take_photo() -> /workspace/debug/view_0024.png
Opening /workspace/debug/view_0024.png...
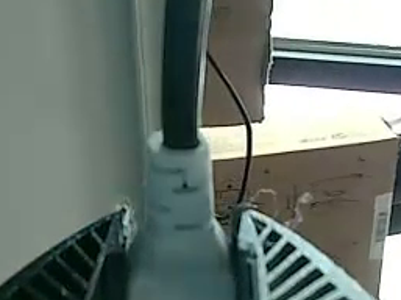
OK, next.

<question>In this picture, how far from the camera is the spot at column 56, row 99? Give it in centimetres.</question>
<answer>Approx. 43.3 centimeters</answer>
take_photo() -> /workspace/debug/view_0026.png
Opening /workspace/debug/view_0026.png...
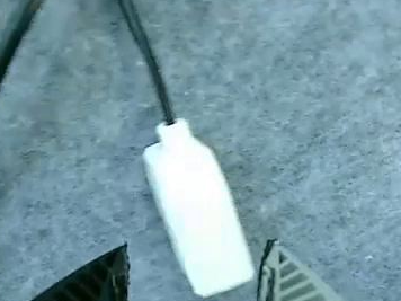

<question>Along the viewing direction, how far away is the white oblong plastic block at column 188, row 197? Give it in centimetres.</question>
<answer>Approx. 16.0 centimeters</answer>
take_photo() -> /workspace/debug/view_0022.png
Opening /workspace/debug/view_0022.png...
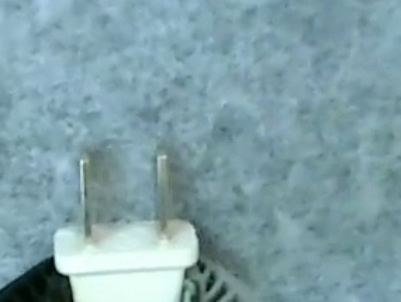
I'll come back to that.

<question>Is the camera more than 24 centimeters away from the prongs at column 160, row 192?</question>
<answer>No</answer>
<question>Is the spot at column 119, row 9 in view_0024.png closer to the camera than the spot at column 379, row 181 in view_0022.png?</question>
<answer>No</answer>
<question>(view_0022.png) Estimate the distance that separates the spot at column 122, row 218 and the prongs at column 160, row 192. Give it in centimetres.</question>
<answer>Approx. 1.1 centimeters</answer>
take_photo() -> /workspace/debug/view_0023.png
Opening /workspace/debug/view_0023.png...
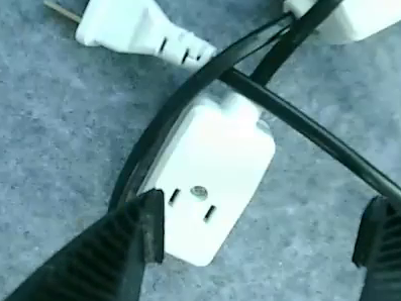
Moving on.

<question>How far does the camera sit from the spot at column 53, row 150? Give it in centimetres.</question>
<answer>Approx. 15.3 centimeters</answer>
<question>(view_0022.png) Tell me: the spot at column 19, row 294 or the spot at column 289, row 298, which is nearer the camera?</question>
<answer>The spot at column 19, row 294</answer>
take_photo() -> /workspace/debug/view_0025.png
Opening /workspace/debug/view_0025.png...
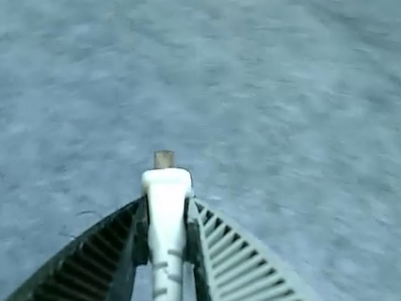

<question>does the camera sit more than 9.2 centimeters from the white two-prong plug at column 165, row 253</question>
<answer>Yes</answer>
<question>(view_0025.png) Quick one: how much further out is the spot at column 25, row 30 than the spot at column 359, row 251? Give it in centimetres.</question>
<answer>Approx. 2.7 centimeters</answer>
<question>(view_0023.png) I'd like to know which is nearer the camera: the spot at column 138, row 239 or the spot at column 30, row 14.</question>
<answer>The spot at column 138, row 239</answer>
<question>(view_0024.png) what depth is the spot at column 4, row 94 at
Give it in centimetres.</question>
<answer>Approx. 42.1 centimeters</answer>
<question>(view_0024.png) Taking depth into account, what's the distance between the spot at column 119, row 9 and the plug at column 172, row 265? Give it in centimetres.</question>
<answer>Approx. 30.7 centimeters</answer>
